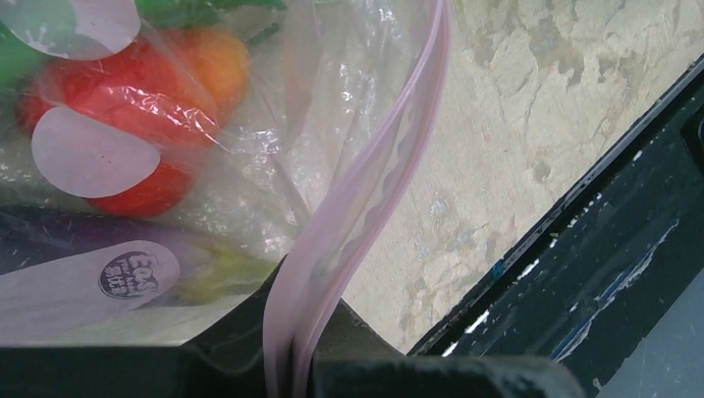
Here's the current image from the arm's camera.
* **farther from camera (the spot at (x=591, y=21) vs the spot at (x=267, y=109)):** the spot at (x=591, y=21)
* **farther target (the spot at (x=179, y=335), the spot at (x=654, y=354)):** the spot at (x=654, y=354)
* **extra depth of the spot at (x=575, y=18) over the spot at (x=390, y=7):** 5.3 cm
